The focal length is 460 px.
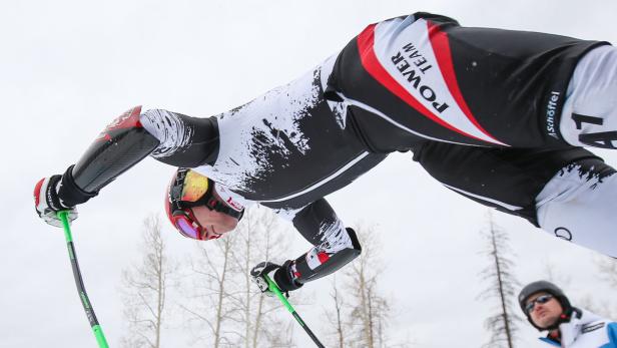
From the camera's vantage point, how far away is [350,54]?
162 cm

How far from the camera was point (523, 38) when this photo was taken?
1221mm

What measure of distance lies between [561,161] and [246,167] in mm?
1252

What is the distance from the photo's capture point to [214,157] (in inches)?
83.0

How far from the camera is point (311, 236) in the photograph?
2.80m

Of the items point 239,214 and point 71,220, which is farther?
point 239,214

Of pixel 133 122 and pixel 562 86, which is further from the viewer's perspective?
pixel 133 122

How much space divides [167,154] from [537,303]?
2.58 m

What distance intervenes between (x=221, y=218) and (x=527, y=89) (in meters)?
2.03

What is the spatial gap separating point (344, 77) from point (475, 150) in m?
0.60

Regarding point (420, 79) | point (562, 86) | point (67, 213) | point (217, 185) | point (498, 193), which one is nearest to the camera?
point (562, 86)

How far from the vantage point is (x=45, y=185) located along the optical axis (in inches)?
87.0

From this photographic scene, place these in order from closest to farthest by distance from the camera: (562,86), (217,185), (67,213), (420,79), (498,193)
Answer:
(562,86) → (420,79) → (498,193) → (67,213) → (217,185)

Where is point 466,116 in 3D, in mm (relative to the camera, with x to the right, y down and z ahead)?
(445, -161, 1301)

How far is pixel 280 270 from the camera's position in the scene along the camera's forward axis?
3.39 metres

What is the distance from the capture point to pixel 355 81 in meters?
1.56

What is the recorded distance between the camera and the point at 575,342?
110 inches

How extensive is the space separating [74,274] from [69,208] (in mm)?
326

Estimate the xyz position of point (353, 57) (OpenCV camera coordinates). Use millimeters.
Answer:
(154, -402, 1596)

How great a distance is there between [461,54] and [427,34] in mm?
168

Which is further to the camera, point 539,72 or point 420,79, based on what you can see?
point 420,79

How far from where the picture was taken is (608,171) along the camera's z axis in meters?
1.51

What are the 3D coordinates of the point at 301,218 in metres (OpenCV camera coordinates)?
(-0.04, 0.26, 2.71)
